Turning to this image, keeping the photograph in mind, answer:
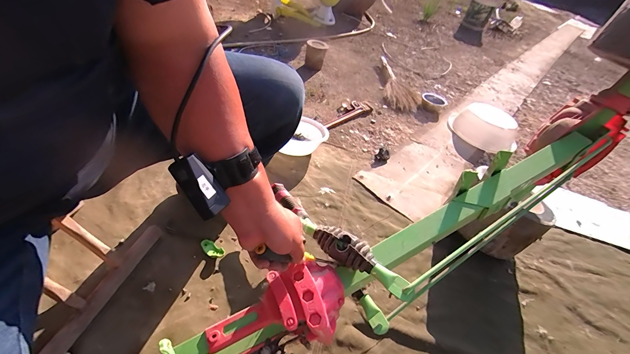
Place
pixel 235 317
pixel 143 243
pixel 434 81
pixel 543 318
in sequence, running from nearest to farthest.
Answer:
pixel 235 317 < pixel 143 243 < pixel 543 318 < pixel 434 81

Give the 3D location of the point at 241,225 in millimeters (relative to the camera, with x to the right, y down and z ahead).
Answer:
(-96, 63, 372)

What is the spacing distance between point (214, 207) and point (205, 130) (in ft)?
0.28

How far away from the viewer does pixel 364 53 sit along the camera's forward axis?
2.28 metres

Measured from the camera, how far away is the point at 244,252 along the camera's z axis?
74.4 centimetres

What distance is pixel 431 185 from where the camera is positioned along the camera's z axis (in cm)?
109.5

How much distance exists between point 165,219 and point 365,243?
54.7 cm

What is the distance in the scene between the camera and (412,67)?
2176mm

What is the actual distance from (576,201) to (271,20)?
7.770ft

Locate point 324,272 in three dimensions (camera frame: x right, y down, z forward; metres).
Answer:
(0.017, 0.169, 0.500)

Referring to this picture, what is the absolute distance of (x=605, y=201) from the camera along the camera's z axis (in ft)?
3.69

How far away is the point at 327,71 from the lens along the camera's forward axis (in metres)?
1.81

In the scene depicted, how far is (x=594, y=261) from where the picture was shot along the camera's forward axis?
0.89m

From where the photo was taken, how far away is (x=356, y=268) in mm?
506

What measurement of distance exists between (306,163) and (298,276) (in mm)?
647

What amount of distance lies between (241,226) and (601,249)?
46.84 inches

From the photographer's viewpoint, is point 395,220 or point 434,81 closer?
point 395,220

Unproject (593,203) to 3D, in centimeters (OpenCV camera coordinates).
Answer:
(107.5, 10.4, 109.6)

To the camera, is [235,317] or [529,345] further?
[529,345]

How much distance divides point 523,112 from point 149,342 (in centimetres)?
202.0

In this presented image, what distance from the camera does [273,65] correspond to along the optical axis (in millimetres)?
496

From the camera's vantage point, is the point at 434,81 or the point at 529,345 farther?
the point at 434,81

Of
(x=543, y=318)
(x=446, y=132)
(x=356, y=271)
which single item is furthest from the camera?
(x=446, y=132)
